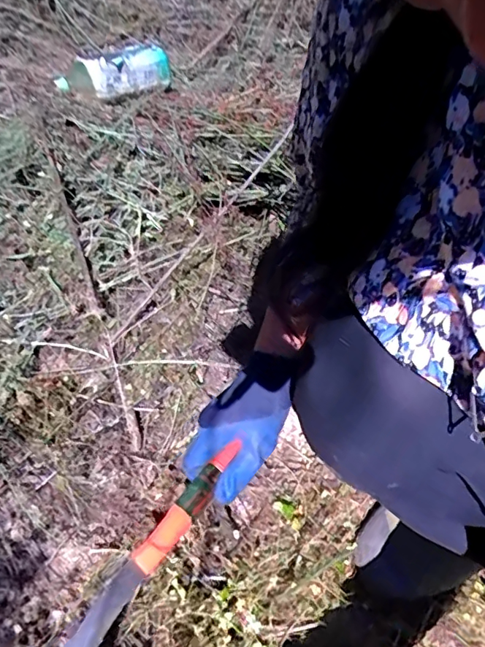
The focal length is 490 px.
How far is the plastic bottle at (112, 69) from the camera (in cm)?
86.3
